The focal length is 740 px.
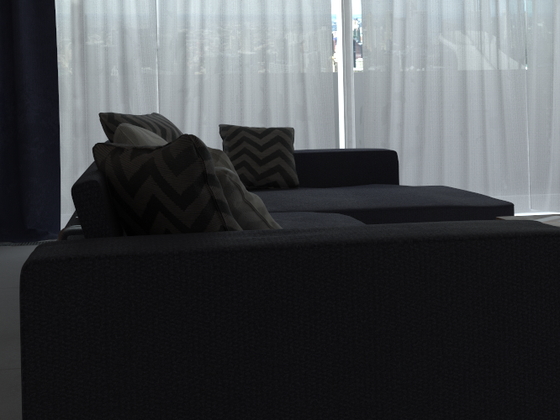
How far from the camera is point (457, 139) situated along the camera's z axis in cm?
484

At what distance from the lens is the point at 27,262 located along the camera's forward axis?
4.02ft

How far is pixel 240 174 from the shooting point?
12.4 feet

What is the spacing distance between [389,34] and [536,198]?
4.84 feet

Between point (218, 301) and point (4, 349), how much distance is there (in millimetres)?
1355

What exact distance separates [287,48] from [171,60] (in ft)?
2.41

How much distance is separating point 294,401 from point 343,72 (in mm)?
3671

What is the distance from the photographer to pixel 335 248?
1320mm

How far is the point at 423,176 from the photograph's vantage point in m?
4.82

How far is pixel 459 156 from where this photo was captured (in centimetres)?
485

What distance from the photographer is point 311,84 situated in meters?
4.69

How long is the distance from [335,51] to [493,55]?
1031 mm

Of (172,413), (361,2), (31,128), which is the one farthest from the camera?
(361,2)

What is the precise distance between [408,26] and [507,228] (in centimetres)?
356

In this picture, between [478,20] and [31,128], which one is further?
[478,20]

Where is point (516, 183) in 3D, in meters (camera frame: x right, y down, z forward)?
(1.55, -0.18, 4.97)

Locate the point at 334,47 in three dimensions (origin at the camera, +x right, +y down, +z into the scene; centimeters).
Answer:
(36, -106, 477)

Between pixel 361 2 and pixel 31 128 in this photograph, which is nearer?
pixel 31 128

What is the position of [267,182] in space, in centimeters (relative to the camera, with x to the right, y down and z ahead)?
(-6, -14, 382)

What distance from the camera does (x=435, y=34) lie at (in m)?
4.74

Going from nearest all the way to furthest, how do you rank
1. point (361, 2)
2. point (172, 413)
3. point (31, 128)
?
point (172, 413)
point (31, 128)
point (361, 2)

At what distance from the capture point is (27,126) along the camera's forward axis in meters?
4.28

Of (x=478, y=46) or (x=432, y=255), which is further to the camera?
(x=478, y=46)
